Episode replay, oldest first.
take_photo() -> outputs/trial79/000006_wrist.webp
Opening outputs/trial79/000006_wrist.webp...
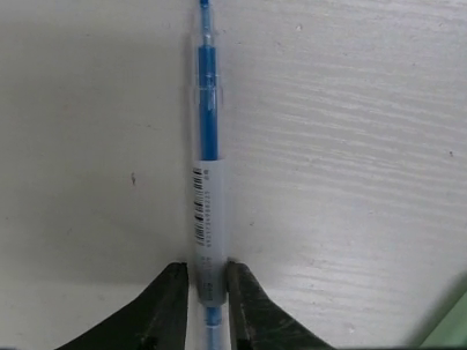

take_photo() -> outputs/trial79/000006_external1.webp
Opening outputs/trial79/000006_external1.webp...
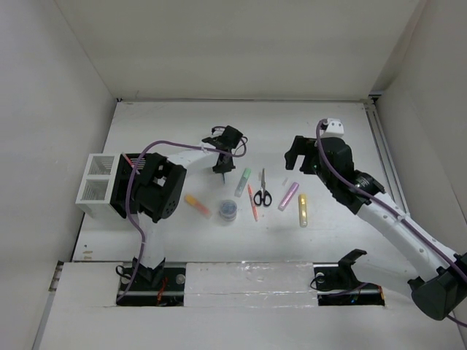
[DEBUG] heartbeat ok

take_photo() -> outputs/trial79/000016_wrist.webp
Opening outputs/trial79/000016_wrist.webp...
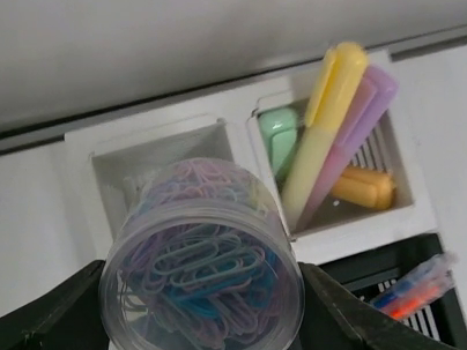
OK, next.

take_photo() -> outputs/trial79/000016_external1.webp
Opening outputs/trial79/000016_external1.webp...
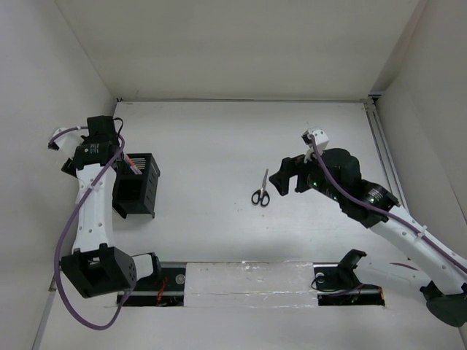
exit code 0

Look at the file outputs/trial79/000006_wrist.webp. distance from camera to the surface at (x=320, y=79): 13cm.
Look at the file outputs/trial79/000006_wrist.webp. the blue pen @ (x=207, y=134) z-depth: 13cm.
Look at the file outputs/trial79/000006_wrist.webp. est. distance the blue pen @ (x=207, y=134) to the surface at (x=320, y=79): 4cm.
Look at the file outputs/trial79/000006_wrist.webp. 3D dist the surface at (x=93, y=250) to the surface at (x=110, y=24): 7cm.
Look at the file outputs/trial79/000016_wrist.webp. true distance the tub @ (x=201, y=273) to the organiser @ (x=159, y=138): 13cm.
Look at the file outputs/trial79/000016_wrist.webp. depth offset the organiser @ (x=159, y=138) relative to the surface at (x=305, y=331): 11cm.
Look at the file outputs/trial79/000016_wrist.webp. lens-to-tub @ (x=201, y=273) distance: 14cm.
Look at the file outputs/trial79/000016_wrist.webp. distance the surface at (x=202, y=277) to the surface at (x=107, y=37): 23cm.
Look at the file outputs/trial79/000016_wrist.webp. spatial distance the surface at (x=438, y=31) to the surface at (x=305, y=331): 38cm.
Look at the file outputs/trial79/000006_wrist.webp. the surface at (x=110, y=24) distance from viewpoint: 13cm.
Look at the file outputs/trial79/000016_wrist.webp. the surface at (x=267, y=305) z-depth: 14cm.
